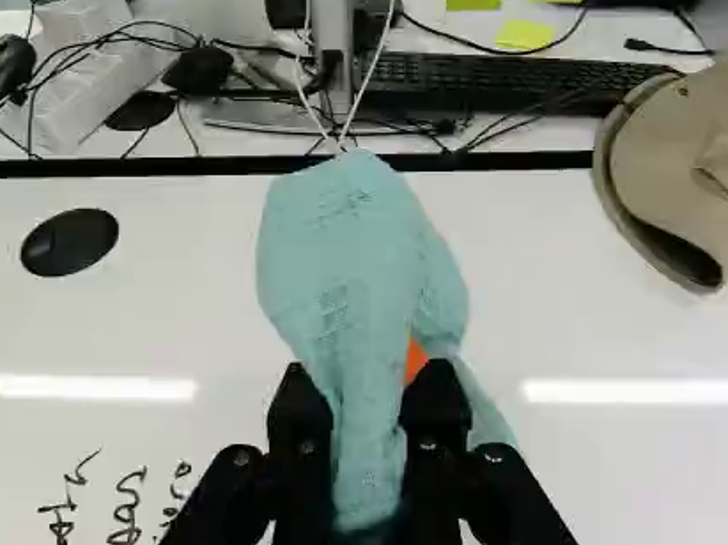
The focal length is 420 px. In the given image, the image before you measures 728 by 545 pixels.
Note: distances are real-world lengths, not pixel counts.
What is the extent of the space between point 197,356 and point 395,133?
0.34m

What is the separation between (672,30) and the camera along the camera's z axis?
67.3 centimetres

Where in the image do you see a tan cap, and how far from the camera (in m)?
(711,163), 0.431 m

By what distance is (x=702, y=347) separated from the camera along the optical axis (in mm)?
344

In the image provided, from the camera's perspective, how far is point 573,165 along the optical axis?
1.626 ft

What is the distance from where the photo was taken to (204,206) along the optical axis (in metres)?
0.44

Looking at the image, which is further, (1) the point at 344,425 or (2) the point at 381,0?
(2) the point at 381,0

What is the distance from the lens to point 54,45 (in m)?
0.51

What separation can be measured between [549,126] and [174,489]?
0.54 m

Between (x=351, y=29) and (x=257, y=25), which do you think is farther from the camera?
(x=257, y=25)

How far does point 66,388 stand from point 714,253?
1.756ft

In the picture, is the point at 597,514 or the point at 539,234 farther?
the point at 539,234

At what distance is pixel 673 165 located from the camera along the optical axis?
0.45 meters

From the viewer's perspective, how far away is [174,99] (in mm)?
542

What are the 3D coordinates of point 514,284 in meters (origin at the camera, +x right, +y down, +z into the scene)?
(0.136, 0.010, 0.382)

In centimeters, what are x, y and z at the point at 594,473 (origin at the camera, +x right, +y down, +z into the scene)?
(15.6, 13.6, 28.3)

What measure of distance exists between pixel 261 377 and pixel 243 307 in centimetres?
6.9

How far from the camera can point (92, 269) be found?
381mm

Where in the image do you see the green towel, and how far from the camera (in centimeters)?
(344, 252), 12.6 centimeters
